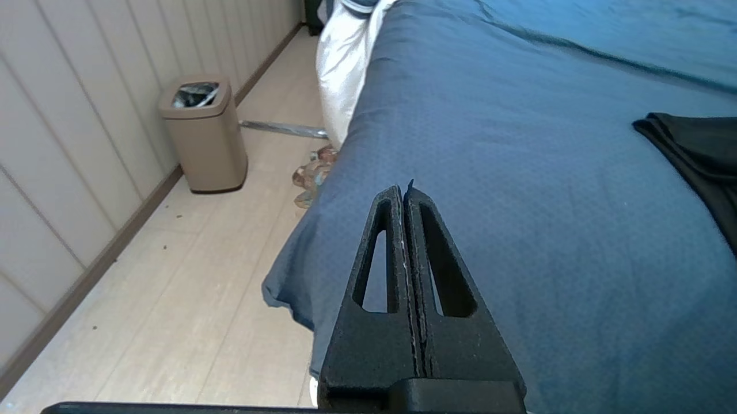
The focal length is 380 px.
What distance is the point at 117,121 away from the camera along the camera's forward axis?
1019 mm

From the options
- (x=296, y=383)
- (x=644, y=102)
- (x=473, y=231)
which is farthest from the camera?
(x=296, y=383)

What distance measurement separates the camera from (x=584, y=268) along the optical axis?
0.960 feet

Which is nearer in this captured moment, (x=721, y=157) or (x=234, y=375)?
(x=721, y=157)

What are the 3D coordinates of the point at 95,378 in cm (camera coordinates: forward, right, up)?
(91.1, -67.6, -40.7)

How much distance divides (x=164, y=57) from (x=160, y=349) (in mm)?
855

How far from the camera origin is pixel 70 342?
3.172 ft

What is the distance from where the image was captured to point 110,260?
1083 mm

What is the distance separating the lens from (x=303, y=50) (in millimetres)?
1950

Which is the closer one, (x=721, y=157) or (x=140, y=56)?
(x=721, y=157)

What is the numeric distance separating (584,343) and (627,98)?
327mm

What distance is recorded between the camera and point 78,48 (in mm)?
867

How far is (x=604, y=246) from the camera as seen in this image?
302 millimetres

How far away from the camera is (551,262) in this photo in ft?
0.964

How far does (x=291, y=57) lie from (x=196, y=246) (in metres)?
1.187

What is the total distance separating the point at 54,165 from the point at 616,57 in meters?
1.160

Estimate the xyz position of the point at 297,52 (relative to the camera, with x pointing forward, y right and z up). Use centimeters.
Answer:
(194.1, -37.7, 84.6)

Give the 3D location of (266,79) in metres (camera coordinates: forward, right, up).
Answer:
(1.786, -0.493, 0.648)

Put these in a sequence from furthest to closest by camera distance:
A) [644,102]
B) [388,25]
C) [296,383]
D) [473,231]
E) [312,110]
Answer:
[312,110]
[296,383]
[388,25]
[644,102]
[473,231]

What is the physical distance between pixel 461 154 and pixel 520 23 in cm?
39.7

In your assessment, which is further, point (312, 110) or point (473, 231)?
point (312, 110)

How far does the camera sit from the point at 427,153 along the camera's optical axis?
348mm

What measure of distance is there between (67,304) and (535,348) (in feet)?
3.779
